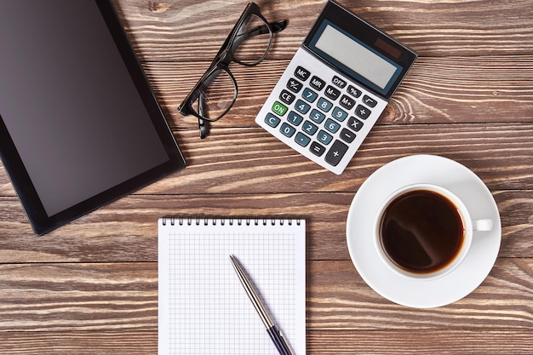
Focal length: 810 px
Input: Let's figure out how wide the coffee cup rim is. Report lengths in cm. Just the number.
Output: 9.1
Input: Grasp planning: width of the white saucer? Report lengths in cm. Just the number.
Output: 14.4
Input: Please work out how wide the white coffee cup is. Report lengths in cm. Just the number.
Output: 9.1
